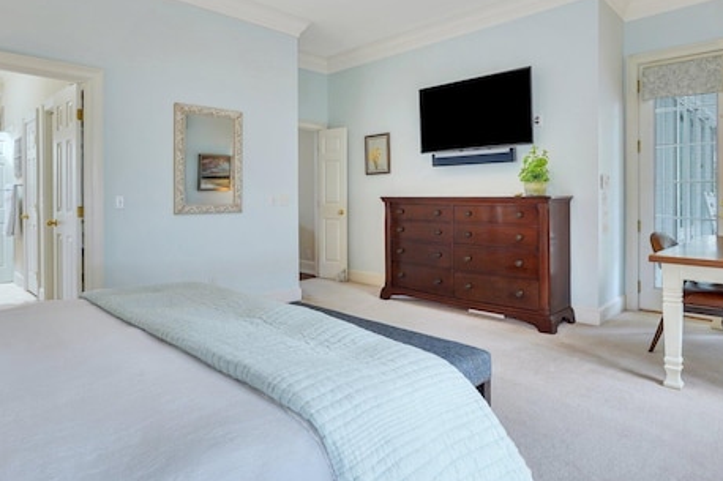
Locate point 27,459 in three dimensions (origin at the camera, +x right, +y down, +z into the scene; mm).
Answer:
(-601, 391, 846)

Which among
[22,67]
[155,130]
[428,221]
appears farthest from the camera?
[428,221]

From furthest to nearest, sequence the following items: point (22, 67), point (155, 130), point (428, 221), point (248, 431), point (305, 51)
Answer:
point (305, 51) > point (428, 221) > point (155, 130) > point (22, 67) > point (248, 431)

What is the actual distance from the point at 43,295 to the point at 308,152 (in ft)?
12.7

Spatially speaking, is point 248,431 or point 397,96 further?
point 397,96

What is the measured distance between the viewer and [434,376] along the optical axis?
127 cm

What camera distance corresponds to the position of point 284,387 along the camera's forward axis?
3.56 feet

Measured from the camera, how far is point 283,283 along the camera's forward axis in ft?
15.5

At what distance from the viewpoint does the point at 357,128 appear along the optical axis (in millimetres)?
5746

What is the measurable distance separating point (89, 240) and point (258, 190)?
1.55 metres

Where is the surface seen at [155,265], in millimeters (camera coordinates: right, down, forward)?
(-1677, 197, 3745)

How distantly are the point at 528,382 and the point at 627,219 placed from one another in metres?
2.43

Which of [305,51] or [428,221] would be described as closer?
[428,221]

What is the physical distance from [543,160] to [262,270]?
274 centimetres

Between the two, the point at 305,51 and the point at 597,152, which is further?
the point at 305,51

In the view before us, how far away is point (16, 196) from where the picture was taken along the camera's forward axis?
5.52 m

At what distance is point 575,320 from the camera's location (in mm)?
4146

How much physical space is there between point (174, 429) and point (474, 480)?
69 centimetres

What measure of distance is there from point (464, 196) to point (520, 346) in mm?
1663

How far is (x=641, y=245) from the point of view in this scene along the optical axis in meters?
4.45

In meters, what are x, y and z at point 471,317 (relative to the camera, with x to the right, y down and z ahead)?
(0.97, 0.68, 4.30)

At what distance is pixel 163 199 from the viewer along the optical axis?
3770 mm

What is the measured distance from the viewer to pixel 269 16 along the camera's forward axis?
4.27 meters
